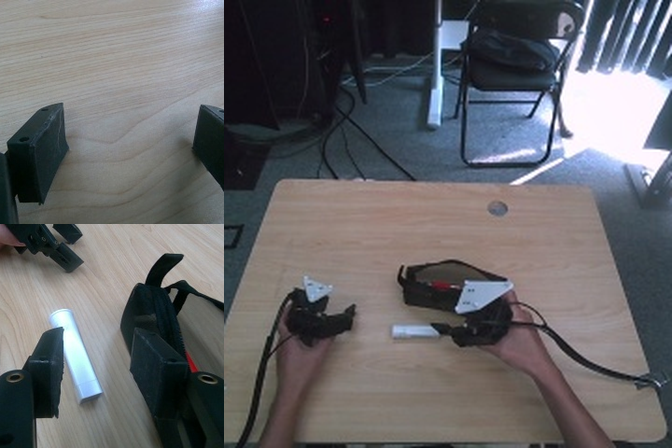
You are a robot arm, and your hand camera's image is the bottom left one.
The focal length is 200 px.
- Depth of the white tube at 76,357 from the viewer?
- Depth: 17.5 centimetres.
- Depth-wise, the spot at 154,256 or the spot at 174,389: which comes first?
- Looks like the spot at 174,389.
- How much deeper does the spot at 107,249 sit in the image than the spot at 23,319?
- Roughly 10.9 centimetres.
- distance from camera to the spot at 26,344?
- Maybe 19.4 centimetres.
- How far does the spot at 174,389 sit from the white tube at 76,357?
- Looks like 11.0 centimetres.
